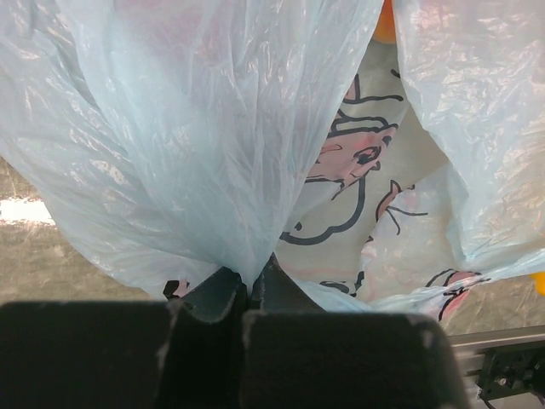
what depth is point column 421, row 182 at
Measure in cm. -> 27.0 cm
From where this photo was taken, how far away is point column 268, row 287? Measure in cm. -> 9.1 cm
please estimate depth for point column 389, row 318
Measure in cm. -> 3.3 cm
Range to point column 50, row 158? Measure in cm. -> 17.5 cm
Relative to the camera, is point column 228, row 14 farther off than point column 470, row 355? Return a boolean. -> False
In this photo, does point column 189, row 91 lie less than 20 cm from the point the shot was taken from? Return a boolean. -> True
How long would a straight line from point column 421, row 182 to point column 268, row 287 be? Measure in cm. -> 22.1 cm
